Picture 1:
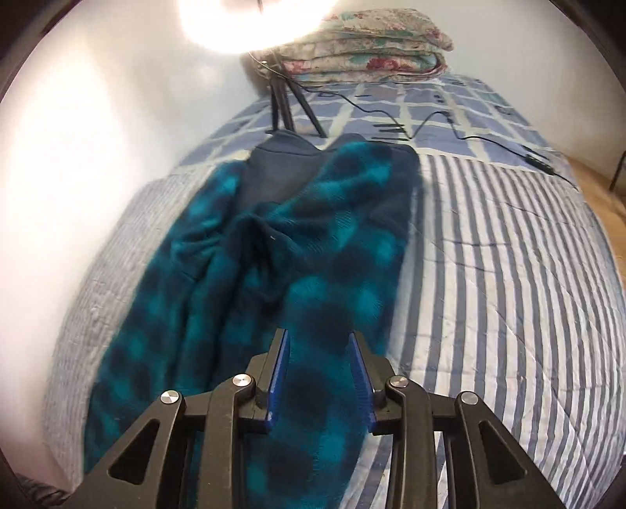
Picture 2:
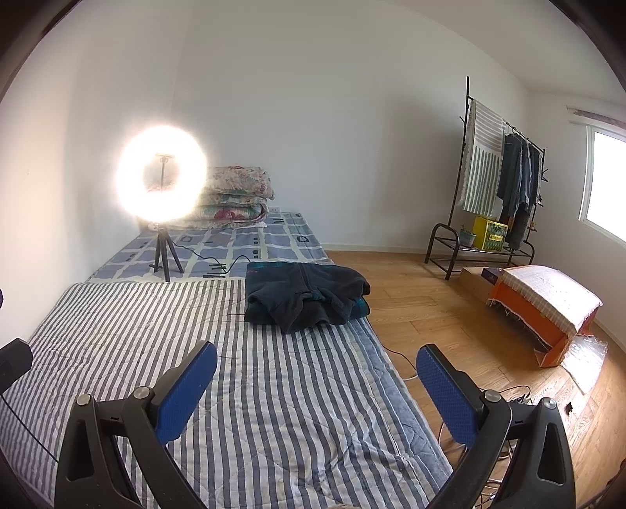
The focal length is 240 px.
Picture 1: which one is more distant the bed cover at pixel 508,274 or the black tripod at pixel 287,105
the black tripod

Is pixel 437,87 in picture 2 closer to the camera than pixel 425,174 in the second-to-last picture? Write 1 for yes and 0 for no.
0

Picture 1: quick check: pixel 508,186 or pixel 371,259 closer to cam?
pixel 371,259

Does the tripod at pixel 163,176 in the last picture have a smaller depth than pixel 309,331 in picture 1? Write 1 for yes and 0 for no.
0

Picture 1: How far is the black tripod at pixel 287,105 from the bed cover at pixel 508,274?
roughly 16 inches

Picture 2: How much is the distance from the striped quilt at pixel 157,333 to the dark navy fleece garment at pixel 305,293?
roughly 15 inches

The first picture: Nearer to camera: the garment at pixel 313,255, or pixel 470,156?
the garment at pixel 313,255

